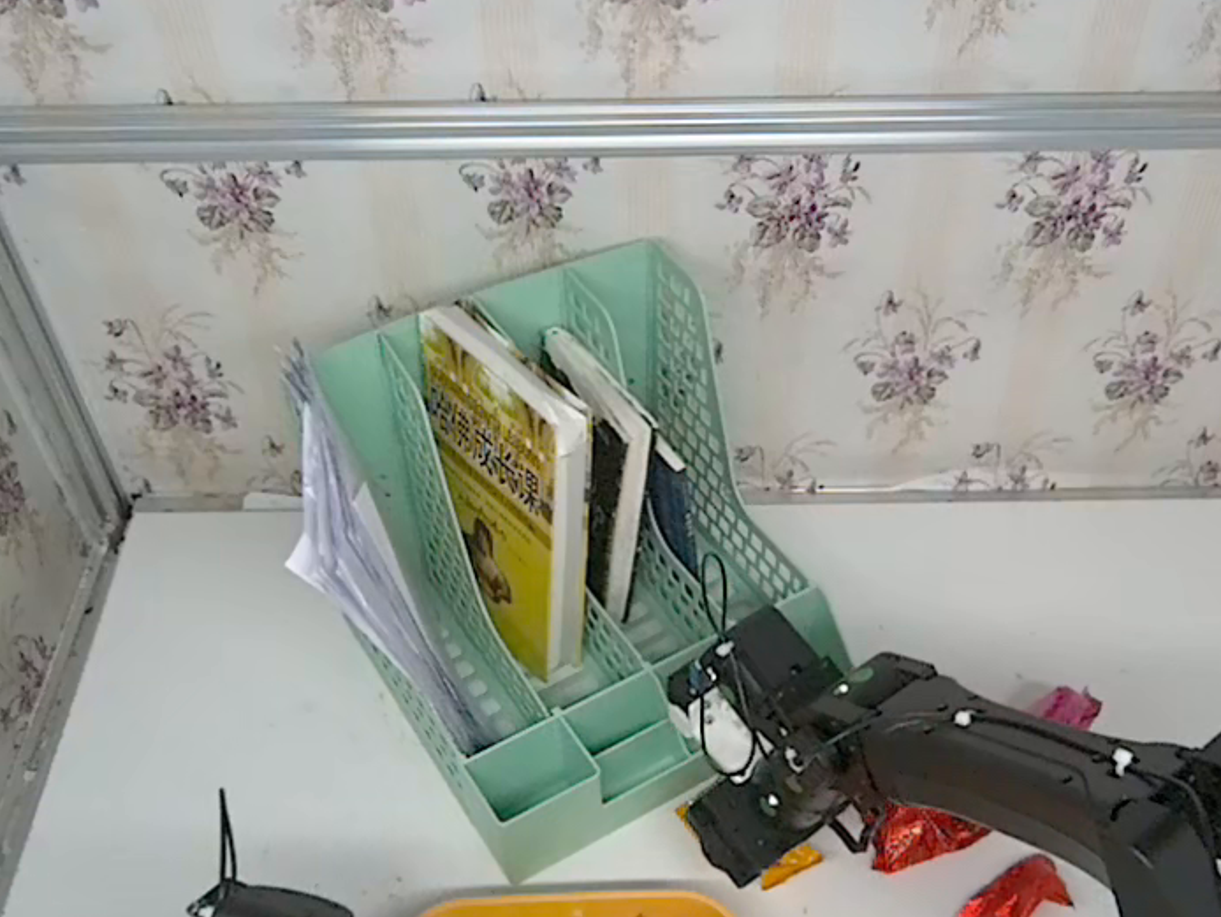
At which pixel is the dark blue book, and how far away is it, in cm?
(674, 516), 105.8 cm
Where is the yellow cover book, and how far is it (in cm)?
(518, 447), 94.6 cm
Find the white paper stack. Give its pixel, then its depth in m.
(336, 548), 0.796 m
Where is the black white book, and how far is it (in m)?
(618, 432), 0.982 m
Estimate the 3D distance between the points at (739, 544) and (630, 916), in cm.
37.2
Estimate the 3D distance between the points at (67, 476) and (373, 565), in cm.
53.9
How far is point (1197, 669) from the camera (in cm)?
111.5
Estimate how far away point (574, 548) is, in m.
0.990
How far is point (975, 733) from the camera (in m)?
0.658
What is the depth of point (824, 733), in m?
0.723
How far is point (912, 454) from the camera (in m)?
1.250
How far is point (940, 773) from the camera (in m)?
0.665
